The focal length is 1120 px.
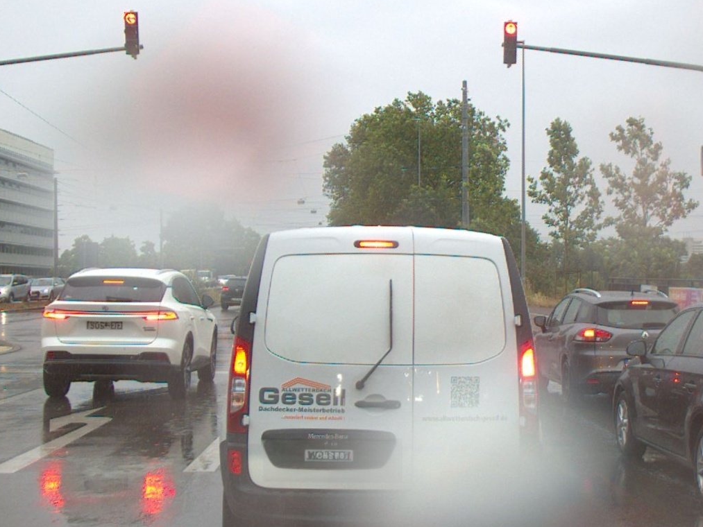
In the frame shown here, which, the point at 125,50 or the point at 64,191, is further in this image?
the point at 125,50

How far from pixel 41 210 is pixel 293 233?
30.3 feet

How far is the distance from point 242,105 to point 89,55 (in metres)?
18.3

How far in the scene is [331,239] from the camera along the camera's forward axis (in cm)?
582

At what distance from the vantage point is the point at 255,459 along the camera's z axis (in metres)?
5.77

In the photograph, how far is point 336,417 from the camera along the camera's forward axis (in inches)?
226

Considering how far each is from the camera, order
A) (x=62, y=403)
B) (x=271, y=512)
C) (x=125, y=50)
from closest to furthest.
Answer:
1. (x=271, y=512)
2. (x=62, y=403)
3. (x=125, y=50)

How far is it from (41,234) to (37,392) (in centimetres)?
239

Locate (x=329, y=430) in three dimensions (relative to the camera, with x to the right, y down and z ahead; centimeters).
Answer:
(-11, 81, 571)

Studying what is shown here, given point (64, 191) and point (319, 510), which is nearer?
point (319, 510)

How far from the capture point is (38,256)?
1423cm

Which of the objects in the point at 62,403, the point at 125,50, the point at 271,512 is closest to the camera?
the point at 271,512

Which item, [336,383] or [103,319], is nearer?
[336,383]

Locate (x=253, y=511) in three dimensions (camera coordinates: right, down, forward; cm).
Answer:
(-49, 119, 567)

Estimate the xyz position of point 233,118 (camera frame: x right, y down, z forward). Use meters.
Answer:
(-0.60, -0.71, 5.79)

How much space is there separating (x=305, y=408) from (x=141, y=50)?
60.2 feet

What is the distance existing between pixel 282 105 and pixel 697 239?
744 inches

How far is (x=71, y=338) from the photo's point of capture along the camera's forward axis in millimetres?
14303

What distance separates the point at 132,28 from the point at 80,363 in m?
10.4

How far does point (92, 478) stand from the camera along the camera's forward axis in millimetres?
14238

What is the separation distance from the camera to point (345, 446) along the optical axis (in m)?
5.70

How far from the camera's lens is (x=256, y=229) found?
580 cm

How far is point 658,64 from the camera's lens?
23.0 m
